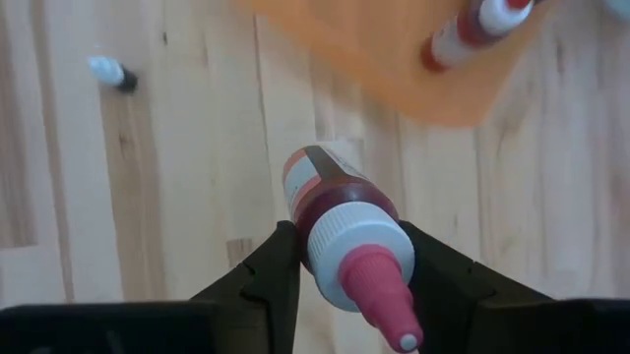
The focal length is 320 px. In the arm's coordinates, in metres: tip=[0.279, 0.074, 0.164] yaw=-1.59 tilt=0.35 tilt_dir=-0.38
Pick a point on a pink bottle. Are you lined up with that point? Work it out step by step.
Pink bottle: at (339, 225)
Going straight down, the gripper lands at: (346, 232)
Offset right in the picture ≈ -0.007 m
Offset up in the picture ≈ 0.007 m
Picture right, in the arm's axes = (cos(yaw), sin(yaw)) = (cos(-1.59), sin(-1.59)) = (-0.019, -1.000)
Picture up, in the arm's axes = (-sin(yaw), cos(yaw)) = (1.000, -0.019)
Move = offset right * picture right + offset up * picture up = -0.007 * (-0.019, -1.000) + 0.007 * (1.000, -0.019) = (0.007, 0.007) m
Target = tip + move = (0.279, 0.074) + (0.007, 0.007) = (0.286, 0.081) m
Distance to move = sqrt(0.007^2 + 0.007^2) = 0.010 m
Lined up (within 0.02 m)? 0.010 < 0.02, so yes
